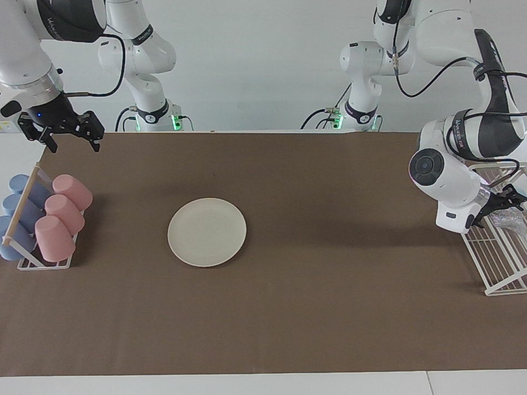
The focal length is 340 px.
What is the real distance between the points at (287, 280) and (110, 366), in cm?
47.7
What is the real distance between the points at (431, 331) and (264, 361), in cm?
42.6
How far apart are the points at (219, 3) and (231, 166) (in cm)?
80.5
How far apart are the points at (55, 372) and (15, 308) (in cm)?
21.2
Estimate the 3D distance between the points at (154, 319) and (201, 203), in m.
0.355
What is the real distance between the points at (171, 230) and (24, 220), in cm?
36.9
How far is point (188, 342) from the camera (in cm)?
82.3
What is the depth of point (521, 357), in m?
0.818
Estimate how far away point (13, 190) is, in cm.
88.1
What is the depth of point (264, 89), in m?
1.846
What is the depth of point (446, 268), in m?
0.946
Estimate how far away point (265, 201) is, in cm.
107.3
